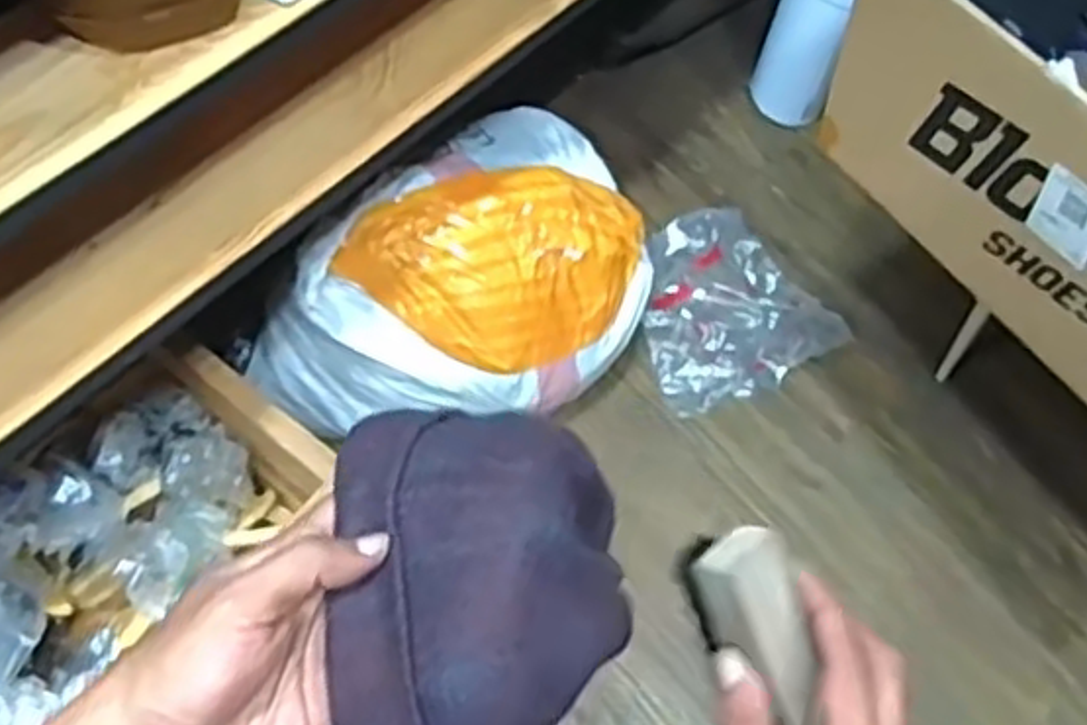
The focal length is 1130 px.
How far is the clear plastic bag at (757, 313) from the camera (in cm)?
177.5
